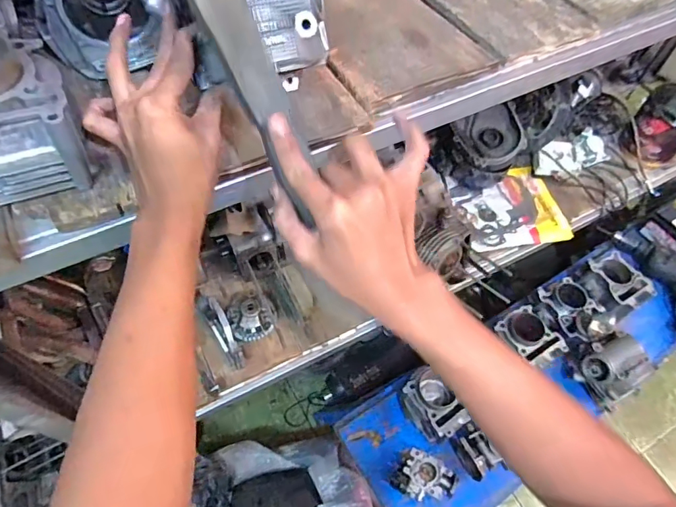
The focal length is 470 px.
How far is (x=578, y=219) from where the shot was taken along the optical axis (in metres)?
1.133

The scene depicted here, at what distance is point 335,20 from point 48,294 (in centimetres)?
73.4

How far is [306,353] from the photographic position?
94.1 cm

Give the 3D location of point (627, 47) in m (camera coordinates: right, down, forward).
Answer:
(0.388, -0.276, 0.625)

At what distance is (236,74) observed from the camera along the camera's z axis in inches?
12.59

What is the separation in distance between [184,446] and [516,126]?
1000 millimetres

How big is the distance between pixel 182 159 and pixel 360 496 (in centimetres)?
97.8

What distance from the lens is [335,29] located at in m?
0.533

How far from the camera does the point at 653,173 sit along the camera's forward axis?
3.969ft

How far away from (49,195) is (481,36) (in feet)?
1.600

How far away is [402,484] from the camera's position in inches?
30.65

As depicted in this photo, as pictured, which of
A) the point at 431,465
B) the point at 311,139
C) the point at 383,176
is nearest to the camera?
the point at 383,176

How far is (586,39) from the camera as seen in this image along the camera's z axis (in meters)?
0.561

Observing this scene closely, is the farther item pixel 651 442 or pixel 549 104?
pixel 651 442

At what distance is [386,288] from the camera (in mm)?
334

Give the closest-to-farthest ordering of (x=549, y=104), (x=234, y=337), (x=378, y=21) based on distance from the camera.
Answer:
1. (x=378, y=21)
2. (x=234, y=337)
3. (x=549, y=104)

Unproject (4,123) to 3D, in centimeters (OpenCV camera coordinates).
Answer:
(-23.6, -9.2, 33.1)

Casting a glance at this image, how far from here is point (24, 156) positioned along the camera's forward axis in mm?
362

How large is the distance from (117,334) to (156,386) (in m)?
0.044

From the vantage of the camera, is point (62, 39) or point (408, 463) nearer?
point (62, 39)

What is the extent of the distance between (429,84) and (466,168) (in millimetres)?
652

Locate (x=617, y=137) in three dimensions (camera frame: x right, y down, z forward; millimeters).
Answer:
(735, -306, 1226)
